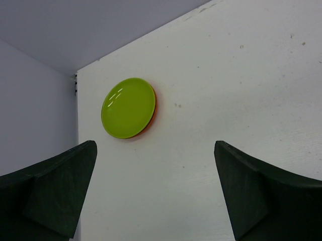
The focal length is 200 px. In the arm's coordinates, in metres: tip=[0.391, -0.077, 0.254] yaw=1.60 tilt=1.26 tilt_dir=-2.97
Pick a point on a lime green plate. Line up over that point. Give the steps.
Lime green plate: at (128, 108)
Spot straight below the gripper: (217, 173)
Gap right in the image ≈ -0.188 m
Gap up in the image ≈ 0.158 m
Image right, in the arm's axes = (cos(yaw), sin(yaw)) = (cos(1.60), sin(1.60)) = (-0.029, 1.000)
Image up, in the arm's axes = (-sin(yaw), cos(yaw)) = (-1.000, -0.029)
Move = gap right * image right + gap up * image up = -0.188 * (-0.029, 1.000) + 0.158 * (-1.000, -0.029) = (-0.153, -0.193) m
Goal = tip + move = (0.391, -0.077) + (-0.153, -0.193) = (0.238, -0.270) m
Distance to move = sqrt((-0.153)^2 + (-0.193)^2) = 0.246 m
Lined up before the move (within 0.02 m)? 0.246 >= 0.02, so no
